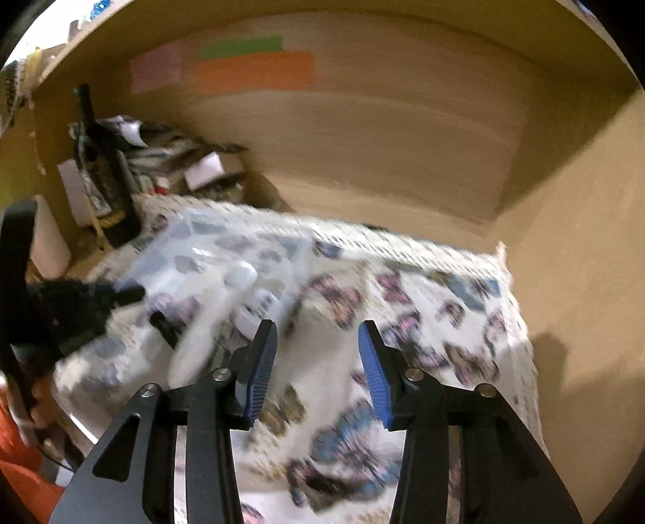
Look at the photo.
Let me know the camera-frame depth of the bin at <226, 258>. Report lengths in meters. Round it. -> 0.31 m
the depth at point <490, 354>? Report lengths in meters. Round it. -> 0.22 m
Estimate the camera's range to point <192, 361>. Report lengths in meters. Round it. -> 0.19 m
